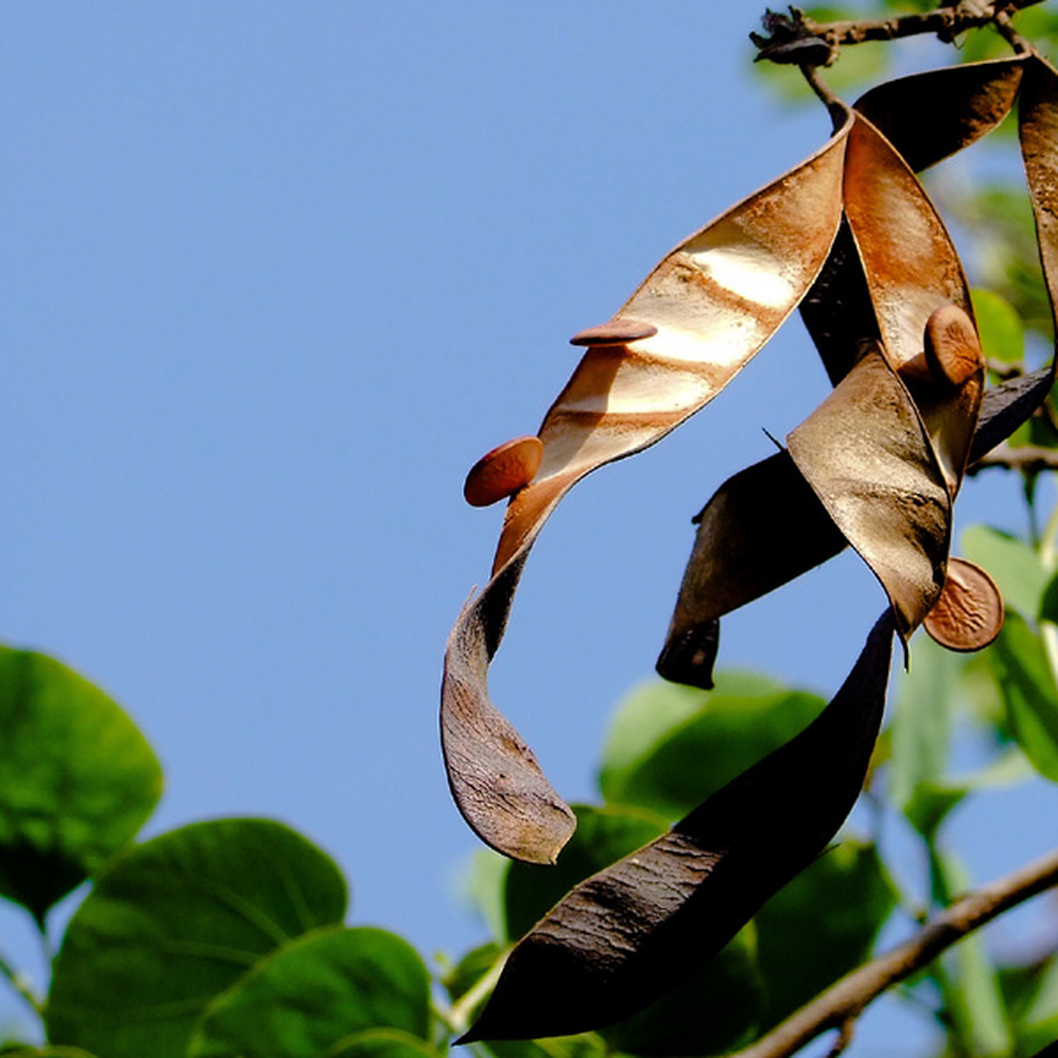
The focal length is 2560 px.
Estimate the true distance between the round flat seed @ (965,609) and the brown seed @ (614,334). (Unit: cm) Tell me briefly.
Looks like 6.0 cm.
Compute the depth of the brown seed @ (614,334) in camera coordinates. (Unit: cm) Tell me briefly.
It's 31.7 cm away.
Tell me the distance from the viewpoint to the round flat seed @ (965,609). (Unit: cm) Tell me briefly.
33.6 cm.
